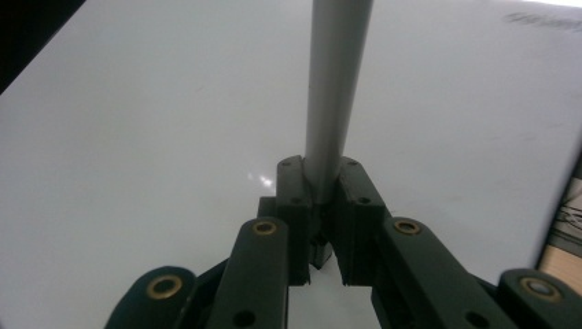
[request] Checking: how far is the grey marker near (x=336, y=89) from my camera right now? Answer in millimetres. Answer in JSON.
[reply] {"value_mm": 69}
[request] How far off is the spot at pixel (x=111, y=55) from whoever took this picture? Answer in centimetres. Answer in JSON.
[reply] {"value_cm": 24.0}
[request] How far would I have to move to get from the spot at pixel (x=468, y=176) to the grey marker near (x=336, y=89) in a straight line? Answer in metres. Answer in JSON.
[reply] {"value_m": 0.085}
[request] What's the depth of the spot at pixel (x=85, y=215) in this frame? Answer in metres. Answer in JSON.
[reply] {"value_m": 0.179}
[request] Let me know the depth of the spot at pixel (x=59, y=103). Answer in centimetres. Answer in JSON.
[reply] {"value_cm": 23.7}
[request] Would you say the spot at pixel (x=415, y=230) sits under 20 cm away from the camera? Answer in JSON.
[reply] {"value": true}
